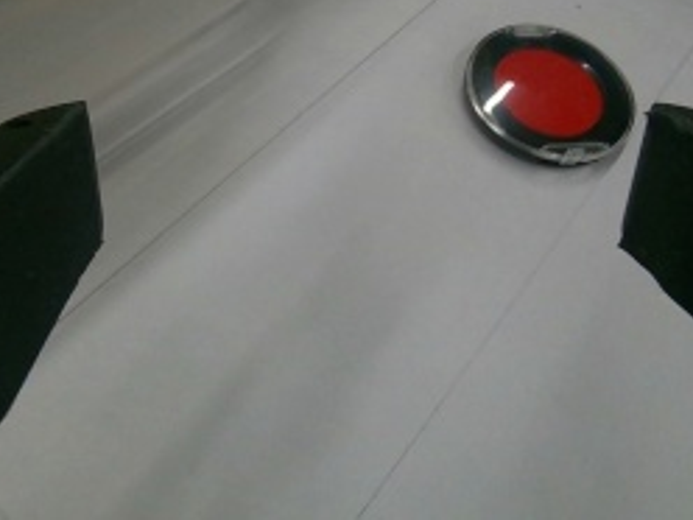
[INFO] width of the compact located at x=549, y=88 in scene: 6.1 centimeters
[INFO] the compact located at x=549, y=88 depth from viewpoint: 22.0 centimeters
